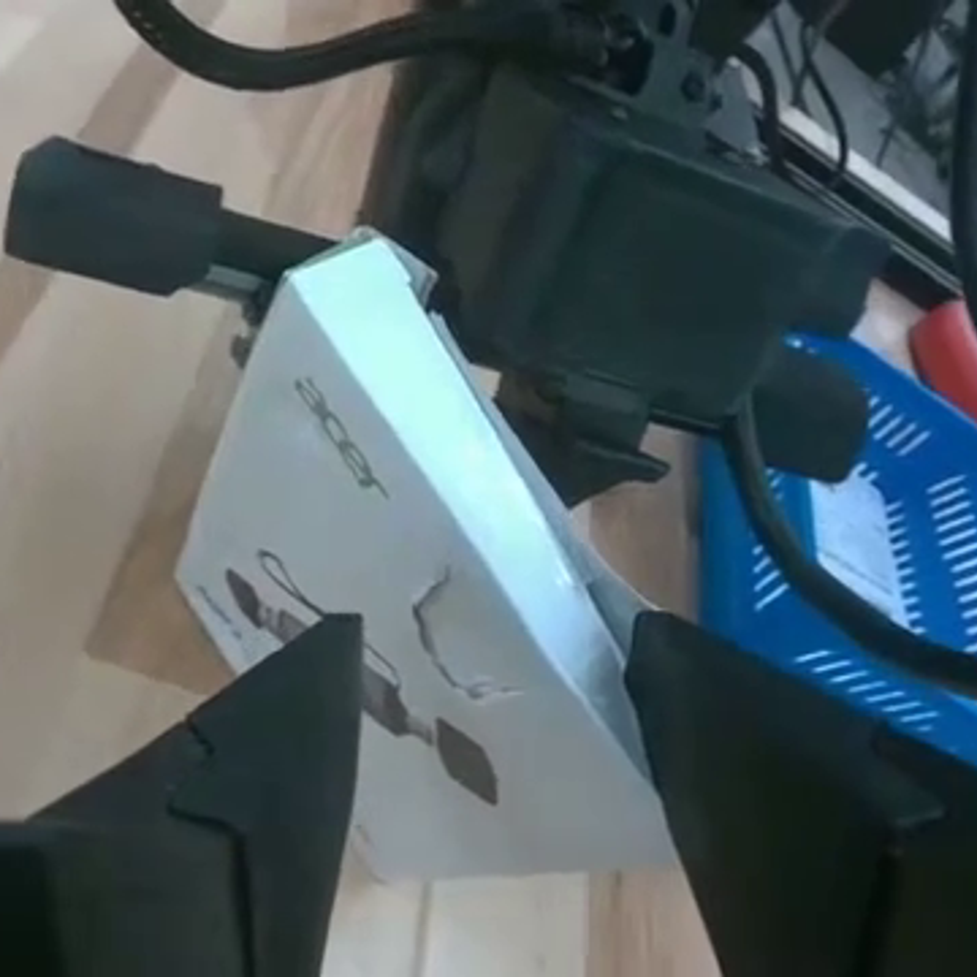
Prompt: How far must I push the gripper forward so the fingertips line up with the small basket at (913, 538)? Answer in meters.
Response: Something like 0.218m.

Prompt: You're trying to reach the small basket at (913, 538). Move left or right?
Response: Right.

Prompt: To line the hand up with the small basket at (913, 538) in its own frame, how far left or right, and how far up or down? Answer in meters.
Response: Move 0.181m right and 0.081m down.

